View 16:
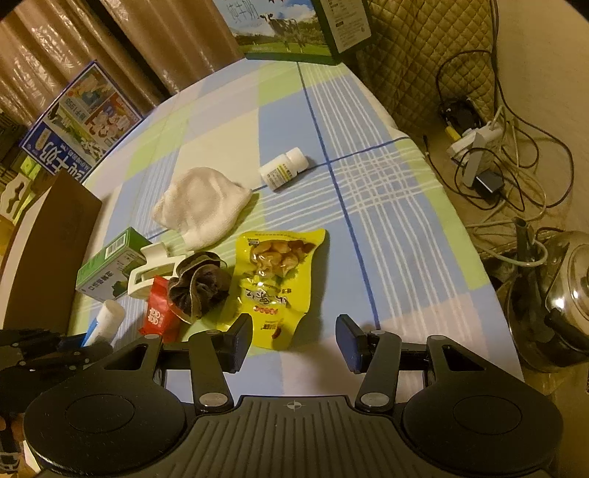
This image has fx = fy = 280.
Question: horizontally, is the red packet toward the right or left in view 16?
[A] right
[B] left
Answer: B

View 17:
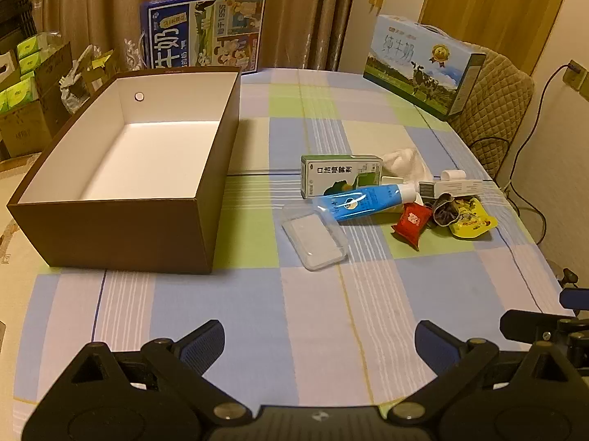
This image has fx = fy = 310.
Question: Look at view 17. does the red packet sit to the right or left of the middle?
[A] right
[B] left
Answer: A

